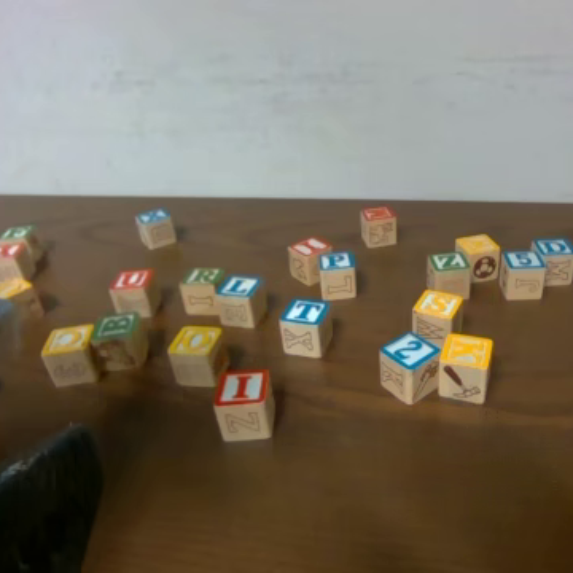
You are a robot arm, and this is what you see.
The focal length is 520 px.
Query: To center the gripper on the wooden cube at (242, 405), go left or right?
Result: Left.
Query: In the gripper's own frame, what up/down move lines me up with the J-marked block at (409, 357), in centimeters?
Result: 10.5 cm down.
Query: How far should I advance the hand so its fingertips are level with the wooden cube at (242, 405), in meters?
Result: Roughly 0.171 m.
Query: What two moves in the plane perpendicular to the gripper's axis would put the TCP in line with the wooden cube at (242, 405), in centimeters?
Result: 6.7 cm left / 11.6 cm down.
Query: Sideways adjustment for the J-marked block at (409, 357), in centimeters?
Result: 3.2 cm right.
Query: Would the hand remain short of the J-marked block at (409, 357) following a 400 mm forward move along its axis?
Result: No.
